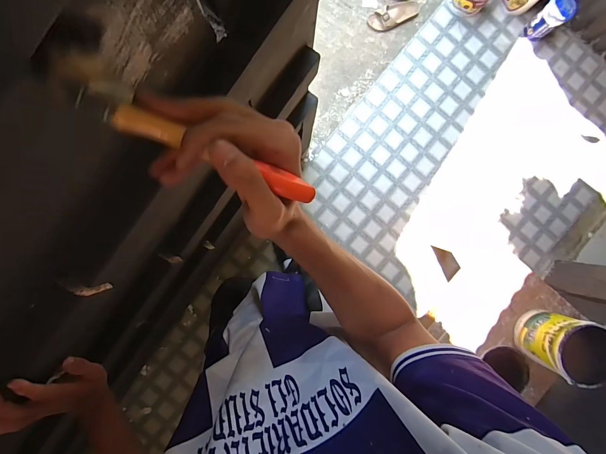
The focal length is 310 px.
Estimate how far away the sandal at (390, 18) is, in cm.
146.3
